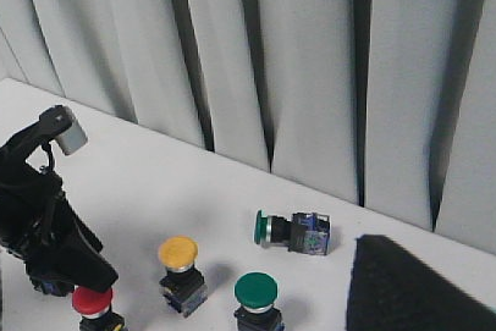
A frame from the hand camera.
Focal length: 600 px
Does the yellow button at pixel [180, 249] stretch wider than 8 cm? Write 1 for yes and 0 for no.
0

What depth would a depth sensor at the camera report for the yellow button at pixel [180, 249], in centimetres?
About 57.0 cm

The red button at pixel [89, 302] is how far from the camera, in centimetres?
About 53.9 cm

